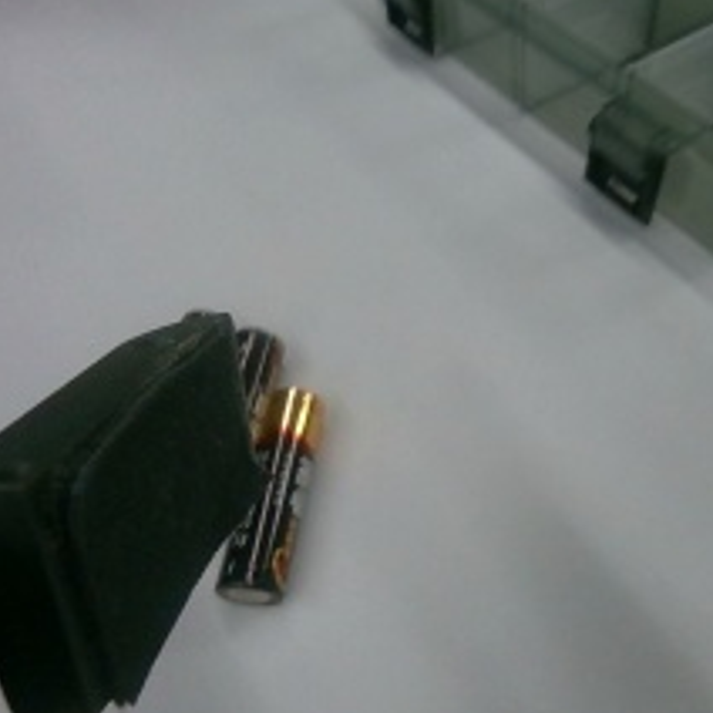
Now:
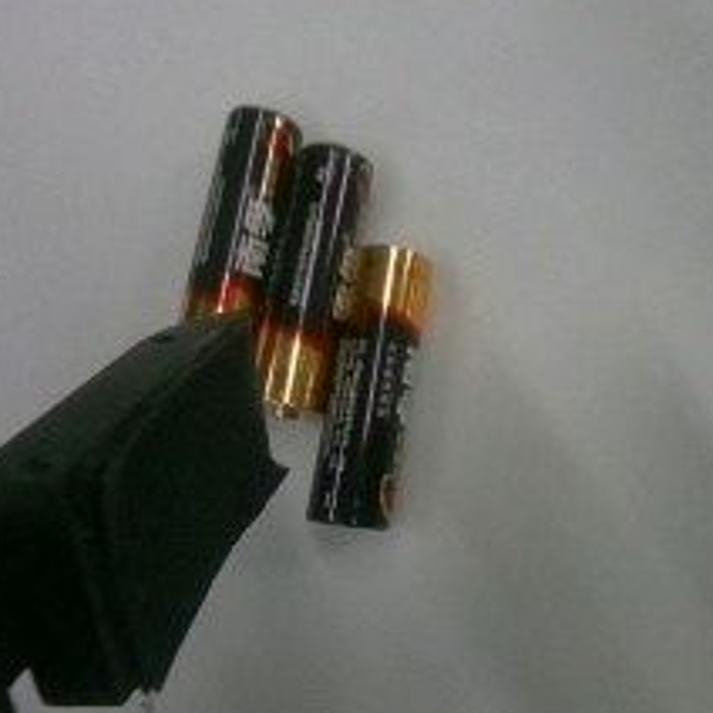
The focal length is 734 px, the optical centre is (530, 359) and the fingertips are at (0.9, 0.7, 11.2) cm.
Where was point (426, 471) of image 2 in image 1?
[317, 556]
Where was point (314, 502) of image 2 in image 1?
[222, 573]
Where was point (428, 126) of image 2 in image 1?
[328, 317]
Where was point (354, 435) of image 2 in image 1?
[255, 518]
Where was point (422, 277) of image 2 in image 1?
[316, 410]
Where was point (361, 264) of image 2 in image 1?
[269, 403]
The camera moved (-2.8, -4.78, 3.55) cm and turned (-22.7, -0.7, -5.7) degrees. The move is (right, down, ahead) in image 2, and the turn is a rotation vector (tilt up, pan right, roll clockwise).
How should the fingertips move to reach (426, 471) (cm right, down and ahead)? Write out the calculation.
Same point in image 1: (317, 556)
Lens distortion: small
Corrected for the turn = (317, 556) rotated by (22.7, 0.7, 5.7) degrees = (327, 239)
Shift in y = 239 - 471 = -232 px
Pixels from centre = 239 - 359 = -120 px
Depth = (focal length · move down - pixels from centre · move ahead) / shift = (734 · (-4.78) - (-120) · 3.55) / (-232) = (-3508.52 - (-426)) / (-232) = -3082.52 / (-232) = 13.3 cm
Right of the camera = (x - centre x) · depth / focal length = (426 - 530) · 13.3 / 734 = -1.9 cm
Down from the camera = (y - centre y) · depth / focal length = (471 - 359) · 13.3 / 734 = 2.0 cm
From the fingertips = (right, down, depth) - fingertips = (-1.9, 2.0, 13.3) - (0.9, 0.7, 11.2) = (-2.8, 1.3, 2.1) cm
Between the fingers? no
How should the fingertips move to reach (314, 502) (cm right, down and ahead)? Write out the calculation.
Same point in image 1: (222, 573)
Lens distortion: small
Corrected for the turn = (222, 573) rotated by (22.7, 0.7, 5.7) degrees = (236, 246)
Shift in y = 246 - 502 = -256 px
Pixels from centre = 246 - 359 = -113 px
Depth = (focal length · move down - pixels from centre · move ahead) / shift = (734 · (-4.78) - (-113) · 3.55) / (-256) = (-3508.52 - (-401.15)) / (-256) = -3107.37 / (-256) = 12.1 cm
Right of the camera = (x - centre x) · depth / focal length = (314 - 530) · 12.1 / 734 = -3.6 cm
Down from the camera = (y - centre y) · depth / focal length = (502 - 359) · 12.1 / 734 = 2.4 cm
From the fingertips = (right, down, depth) - fingertips = (-3.6, 2.4, 12.1) - (0.9, 0.7, 11.2) = (-4.5, 1.7, 0.9) cm
Between the fingers? no
